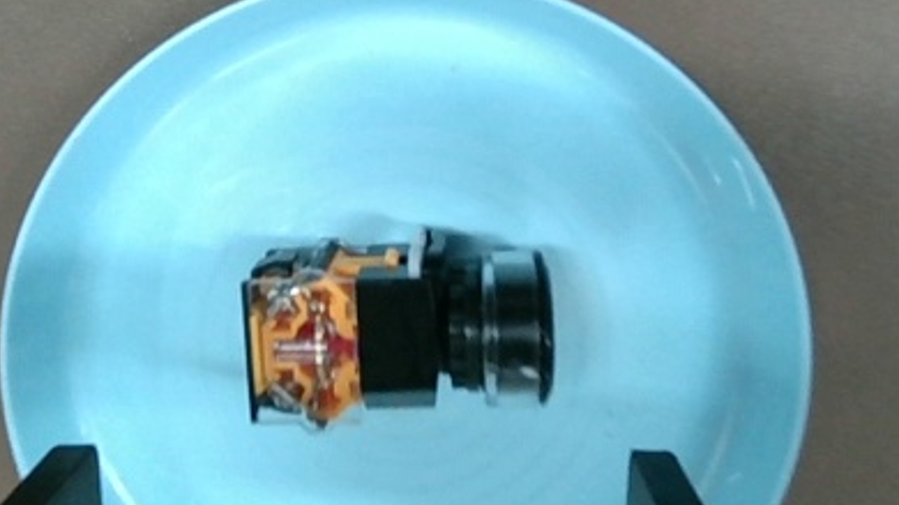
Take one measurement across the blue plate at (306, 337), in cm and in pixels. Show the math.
Actual size ≈ 18.7 cm
Endpoints: (3, 337), (807, 337)
Size in pixels = 807 - 3 = 804 px
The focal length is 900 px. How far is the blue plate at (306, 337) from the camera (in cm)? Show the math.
Distance from the camera = focal length · actual size / size in pixels = 900 · 18.7 / 804 = 20.9 cm
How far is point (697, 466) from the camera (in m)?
0.221
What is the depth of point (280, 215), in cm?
21.6
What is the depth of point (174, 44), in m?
0.197
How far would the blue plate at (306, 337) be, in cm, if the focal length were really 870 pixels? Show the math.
Distance from the camera = focal length · actual size / size in pixels = 870 · 18.7 / 804 = 20.2 cm
